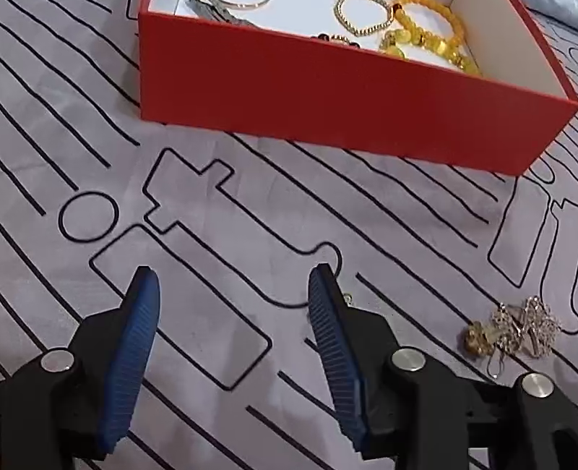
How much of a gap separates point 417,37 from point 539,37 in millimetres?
91

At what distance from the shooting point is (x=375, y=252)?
0.20 m

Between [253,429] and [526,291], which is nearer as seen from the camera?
[253,429]

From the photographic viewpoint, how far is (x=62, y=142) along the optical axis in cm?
18.6

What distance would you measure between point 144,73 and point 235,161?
59mm

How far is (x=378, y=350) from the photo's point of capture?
0.09 meters

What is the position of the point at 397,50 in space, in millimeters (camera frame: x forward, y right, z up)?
(266, 74, 116)

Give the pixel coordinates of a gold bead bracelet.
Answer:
(362, 11)

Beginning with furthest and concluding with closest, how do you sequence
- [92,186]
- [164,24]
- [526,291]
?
1. [526,291]
2. [92,186]
3. [164,24]

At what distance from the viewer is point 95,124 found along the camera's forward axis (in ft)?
0.64

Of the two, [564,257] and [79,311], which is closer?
[79,311]

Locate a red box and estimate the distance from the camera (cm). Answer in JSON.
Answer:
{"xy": [347, 101], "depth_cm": 19.4}

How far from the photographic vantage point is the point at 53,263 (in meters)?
0.16

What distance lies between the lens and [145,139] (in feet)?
0.66

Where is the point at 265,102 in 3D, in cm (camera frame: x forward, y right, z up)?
(19.5, -1.0, 6.0)

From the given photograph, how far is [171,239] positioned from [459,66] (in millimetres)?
237

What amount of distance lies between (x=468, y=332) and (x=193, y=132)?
162 millimetres

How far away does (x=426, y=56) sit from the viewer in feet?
0.93

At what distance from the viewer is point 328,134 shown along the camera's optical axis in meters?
0.22
